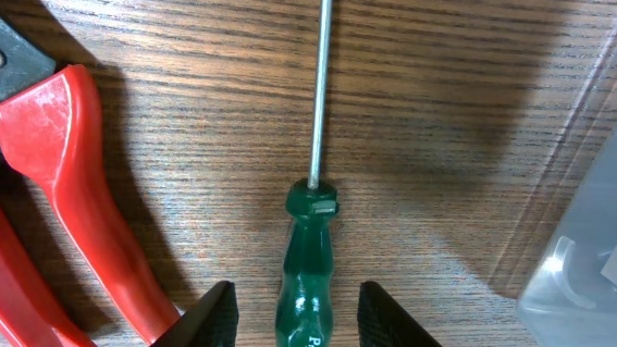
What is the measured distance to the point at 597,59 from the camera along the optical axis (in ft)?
0.35

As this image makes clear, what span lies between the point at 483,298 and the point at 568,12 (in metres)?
0.10

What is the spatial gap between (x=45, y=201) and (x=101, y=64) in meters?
0.05

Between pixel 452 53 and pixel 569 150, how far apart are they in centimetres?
5.6

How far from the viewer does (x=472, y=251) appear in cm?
13.0

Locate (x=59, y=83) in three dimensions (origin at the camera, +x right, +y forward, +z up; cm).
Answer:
(-5.7, 7.8, 2.1)

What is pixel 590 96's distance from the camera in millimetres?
111

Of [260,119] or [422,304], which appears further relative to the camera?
[422,304]

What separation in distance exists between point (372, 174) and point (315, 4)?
0.172 ft

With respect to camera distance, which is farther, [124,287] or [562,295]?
[562,295]

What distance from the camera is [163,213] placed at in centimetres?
10.9

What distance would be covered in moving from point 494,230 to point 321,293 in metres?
0.07

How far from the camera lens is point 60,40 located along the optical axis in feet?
0.29

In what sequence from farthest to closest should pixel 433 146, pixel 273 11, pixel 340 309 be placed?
pixel 340 309
pixel 433 146
pixel 273 11

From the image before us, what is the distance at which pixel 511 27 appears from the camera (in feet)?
0.33

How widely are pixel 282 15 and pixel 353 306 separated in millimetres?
103

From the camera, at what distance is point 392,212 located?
0.12 meters

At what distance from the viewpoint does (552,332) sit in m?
0.14

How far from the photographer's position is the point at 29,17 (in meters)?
0.09

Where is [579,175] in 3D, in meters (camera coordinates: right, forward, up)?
(0.093, 0.122, -0.001)

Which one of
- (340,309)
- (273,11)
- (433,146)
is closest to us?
(273,11)

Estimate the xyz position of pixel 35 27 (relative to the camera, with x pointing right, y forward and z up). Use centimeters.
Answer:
(-6.8, 8.6, 3.6)

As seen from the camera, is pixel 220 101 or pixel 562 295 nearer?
pixel 220 101
